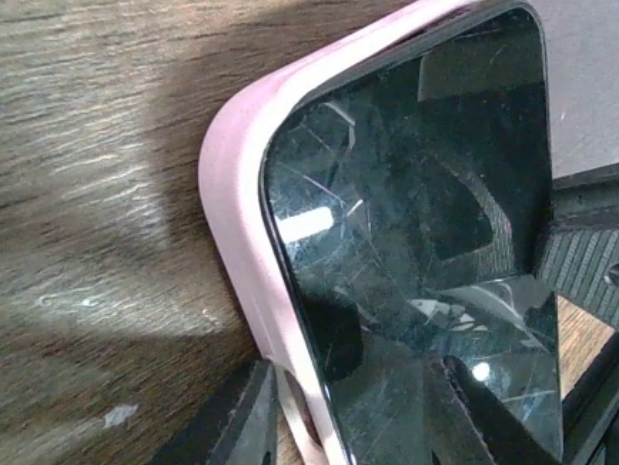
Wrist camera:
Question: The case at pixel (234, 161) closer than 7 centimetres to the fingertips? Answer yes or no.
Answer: Yes

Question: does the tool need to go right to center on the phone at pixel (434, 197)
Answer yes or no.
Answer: Yes

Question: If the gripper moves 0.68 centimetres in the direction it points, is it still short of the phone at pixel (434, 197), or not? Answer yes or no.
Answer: Yes

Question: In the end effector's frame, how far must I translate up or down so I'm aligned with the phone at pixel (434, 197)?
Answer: Up: 2.8 centimetres

